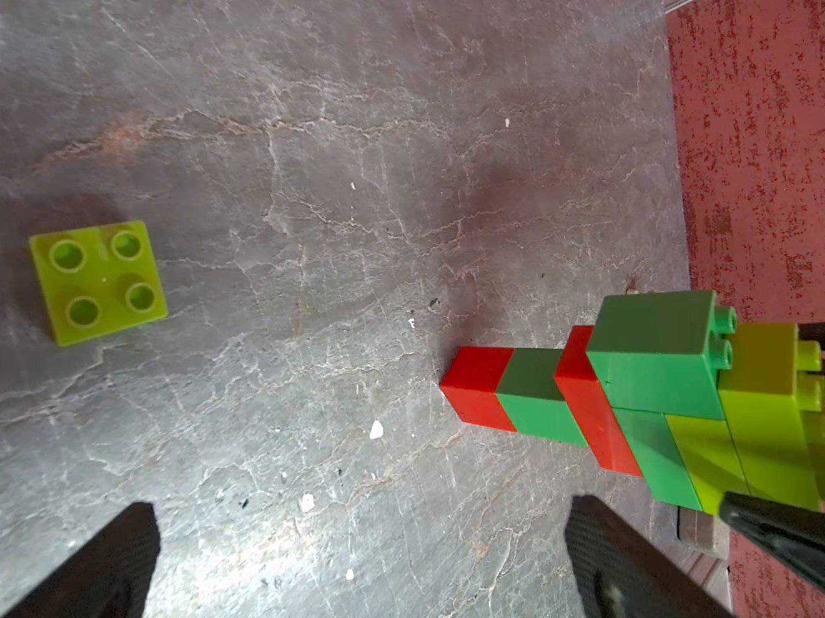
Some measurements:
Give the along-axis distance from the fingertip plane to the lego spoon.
around 62 mm

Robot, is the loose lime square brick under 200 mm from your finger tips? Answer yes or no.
yes

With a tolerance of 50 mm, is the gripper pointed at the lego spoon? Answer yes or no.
no

